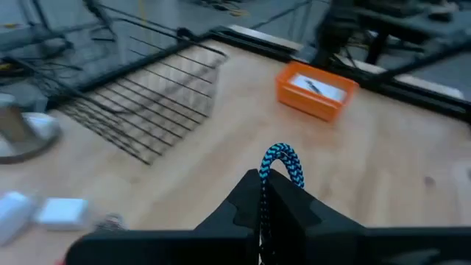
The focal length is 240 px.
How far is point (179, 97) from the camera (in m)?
0.51
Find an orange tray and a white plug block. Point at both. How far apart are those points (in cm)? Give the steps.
Orange tray: at (322, 102), depth ≈ 47.0 cm
White plug block: at (61, 216), depth ≈ 27.4 cm
Gap in the image plane ≈ 40.6 cm
Depth gap = 47.0 - 27.4 = 19.6 cm
Distance = √(gap in the image plane² + depth gap²) = √(40.6² + 19.6²) = 45.1 cm
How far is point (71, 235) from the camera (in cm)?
28.1
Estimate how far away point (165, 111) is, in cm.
47.5
